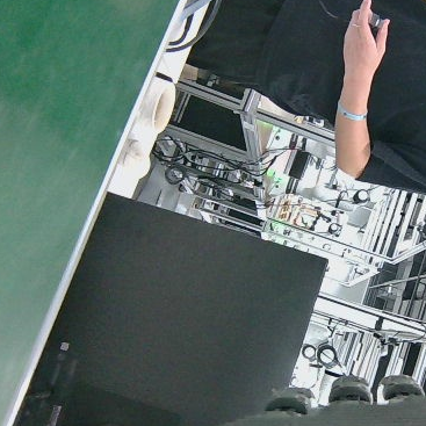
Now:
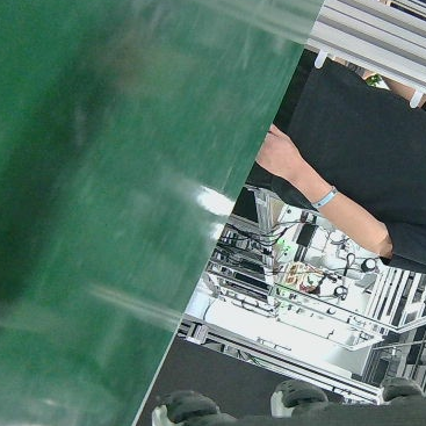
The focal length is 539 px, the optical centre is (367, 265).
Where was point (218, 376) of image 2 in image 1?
[200, 246]
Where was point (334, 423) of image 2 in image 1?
on the gripper
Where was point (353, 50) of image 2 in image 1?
out of view
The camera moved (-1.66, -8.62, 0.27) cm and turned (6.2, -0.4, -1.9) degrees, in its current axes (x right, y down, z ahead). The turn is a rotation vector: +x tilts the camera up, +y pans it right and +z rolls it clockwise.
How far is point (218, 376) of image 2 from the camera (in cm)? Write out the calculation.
In image 1: (200, 246)
Lens distortion: small
Corrected for the turn = (200, 246) rotated by (-6.2, 0.4, 1.9) degrees = (204, 299)
Disparity in y = 299 − 376 = -77 px
Pixels from centre = 299 − 265 = 34 px
Depth = (focal length × move down − pixels from centre × move ahead) ÷ disparity = (539 × (-8.62) − 34 × 0.27) ÷ (-77) = (-4646.18 − 9.18) ÷ (-77) = -4655.36 ÷ (-77) = 60.5 cm
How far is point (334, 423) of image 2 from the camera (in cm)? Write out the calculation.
In image 1: it moves with the camera, so can't triangulate
Depth by eye ≈ 8.9 cm
